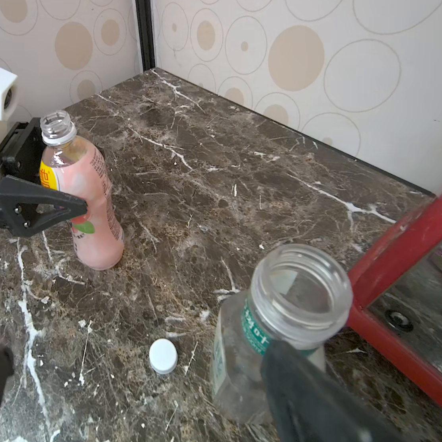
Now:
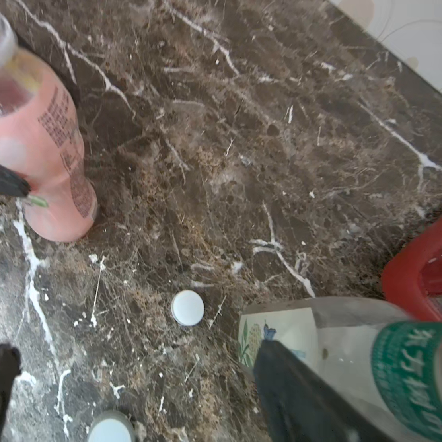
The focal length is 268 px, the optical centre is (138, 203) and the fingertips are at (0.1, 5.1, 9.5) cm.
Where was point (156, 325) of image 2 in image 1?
[136, 377]
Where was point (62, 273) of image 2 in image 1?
[56, 340]
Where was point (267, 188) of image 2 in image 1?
[224, 247]
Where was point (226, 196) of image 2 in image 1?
[190, 258]
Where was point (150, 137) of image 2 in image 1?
[127, 222]
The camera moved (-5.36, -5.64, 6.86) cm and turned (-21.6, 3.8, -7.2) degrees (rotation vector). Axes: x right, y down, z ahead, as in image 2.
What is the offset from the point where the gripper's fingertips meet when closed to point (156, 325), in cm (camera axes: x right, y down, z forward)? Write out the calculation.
In image 1: (136, 377)
Lens distortion: small
With the camera's turn undone = (136, 377) rotated by (21.6, -3.8, 7.2) degrees = (107, 255)
Disparity in y = 255 - 325 = -70 px
Pixels from centre = 255 - 203 = 52 px
Depth = (focal length × move down - pixels from centre × move ahead) / disparity = (268 × (-5.64) - 52 × 6.86) / (-70) = (-1511.52 - 356.72) / (-70) = -1868.24 / (-70) = 26.7 cm
Right of the camera ≈ 1.7 cm
Down from the camera ≈ 11.3 cm
From the fingertips = (right, down, depth) - fingertips = (1.7, 11.3, 26.7) - (0.1, 5.1, 9.5) = (1.6, 6.2, 17.2) cm
Would closing now pinch that exact spot? no
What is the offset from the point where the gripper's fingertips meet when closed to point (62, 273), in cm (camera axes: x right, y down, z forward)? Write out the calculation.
In image 1: (56, 340)
Lens distortion: small, but non-square pixels can throw off triangulation
Depth ≈ 27.5 cm
Right of the camera ≈ -7.8 cm
Down from the camera ≈ 6.7 cm
From the fingertips = (right, down, depth) - fingertips = (-7.8, 6.7, 27.5) - (0.1, 5.1, 9.5) = (-7.9, 1.6, 18.0) cm
Would closing now pinch that exact spot? no
